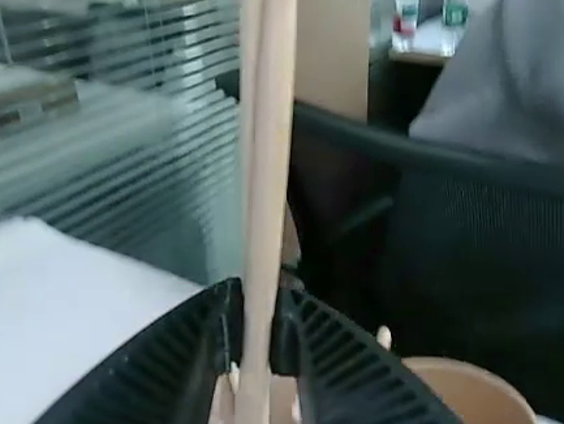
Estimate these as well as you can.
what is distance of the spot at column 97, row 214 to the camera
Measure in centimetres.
90.6
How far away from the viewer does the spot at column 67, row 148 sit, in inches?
33.4
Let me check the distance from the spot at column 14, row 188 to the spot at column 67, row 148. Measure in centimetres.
9.5
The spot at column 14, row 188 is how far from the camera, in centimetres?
79.4
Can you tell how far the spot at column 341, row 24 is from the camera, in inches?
51.9
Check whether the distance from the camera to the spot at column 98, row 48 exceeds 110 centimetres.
no
